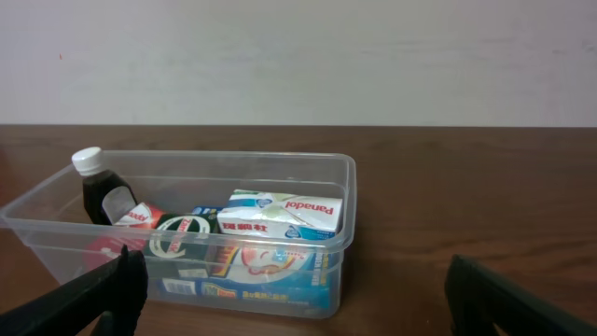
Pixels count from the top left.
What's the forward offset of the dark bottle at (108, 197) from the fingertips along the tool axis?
21.8 centimetres
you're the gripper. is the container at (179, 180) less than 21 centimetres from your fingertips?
no
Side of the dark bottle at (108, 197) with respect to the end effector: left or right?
left
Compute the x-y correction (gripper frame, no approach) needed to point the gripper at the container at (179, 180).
14.0 centimetres to the left; 9.3 centimetres down
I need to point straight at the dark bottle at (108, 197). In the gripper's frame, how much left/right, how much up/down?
21.1 centimetres to the left; 10.0 centimetres down
